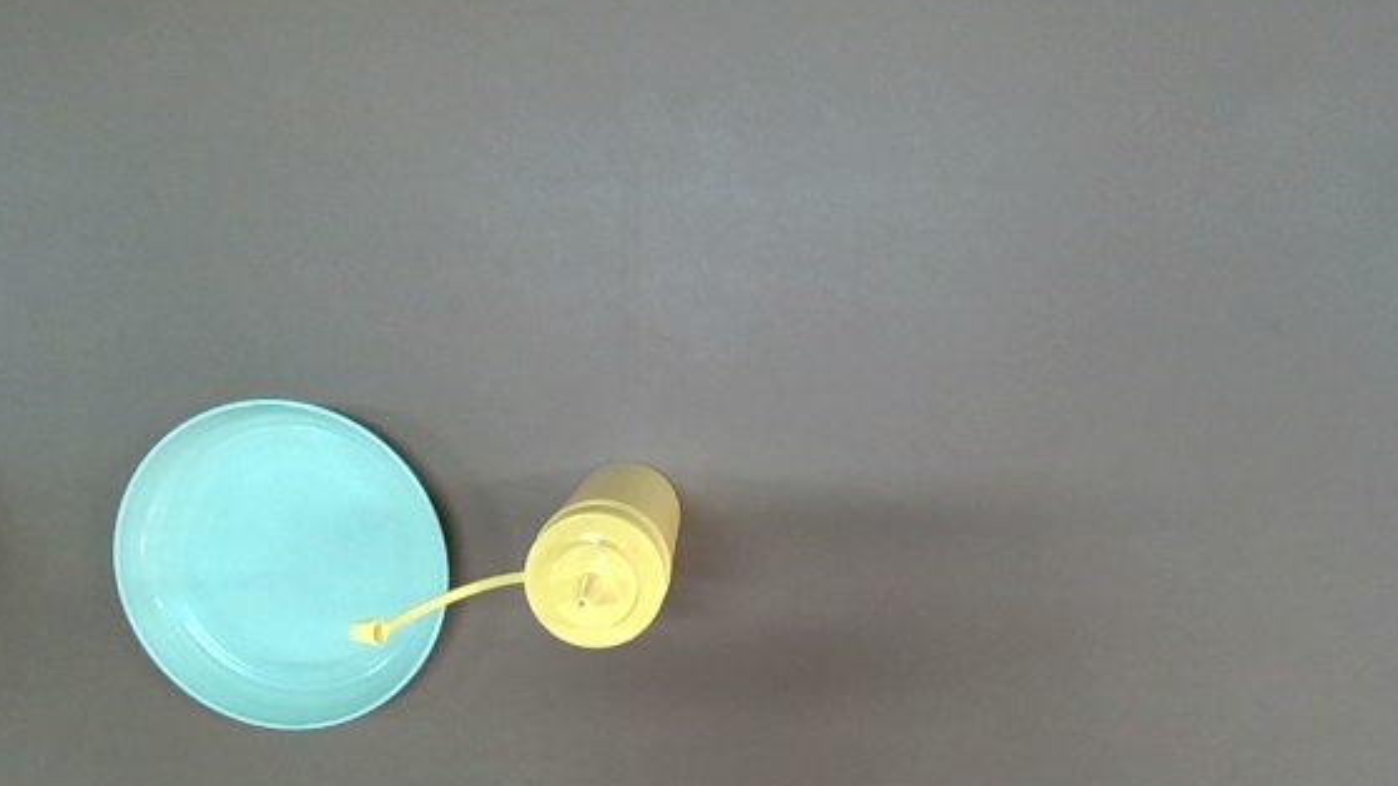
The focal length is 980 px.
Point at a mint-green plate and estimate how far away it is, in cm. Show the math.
Pixel: (272, 526)
Opposite edges: (254, 725), (305, 405)
Apparent size = √((305 − 254)² + (725 − 405)²) = 324 px
True size ≈ 19.7 cm
Distance = focal length × true size ÷ apparent size = 980 × 19.7 ÷ 324 = 59.6 cm
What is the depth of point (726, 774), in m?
0.608
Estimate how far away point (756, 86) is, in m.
0.540
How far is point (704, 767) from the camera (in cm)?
60.8
